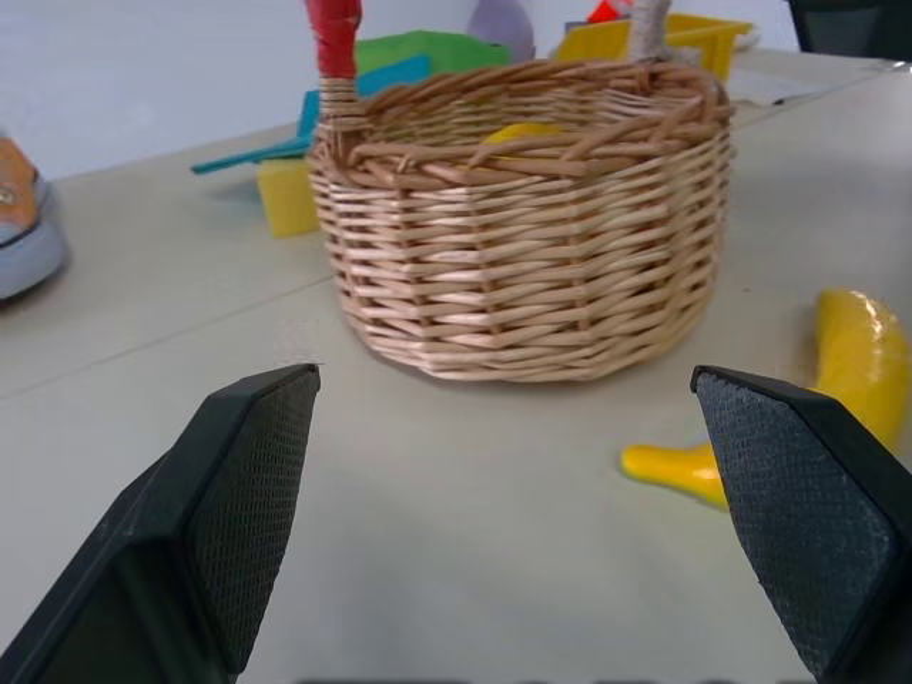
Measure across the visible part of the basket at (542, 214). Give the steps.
Real span ≈ 18.6 cm
Endpoints: (311, 173), (720, 246)
Apparent span = √((720 − 311)² + (246 − 173)²) = 415 px
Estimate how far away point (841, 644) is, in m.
0.063
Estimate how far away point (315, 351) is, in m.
0.291
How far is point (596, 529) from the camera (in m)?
0.185
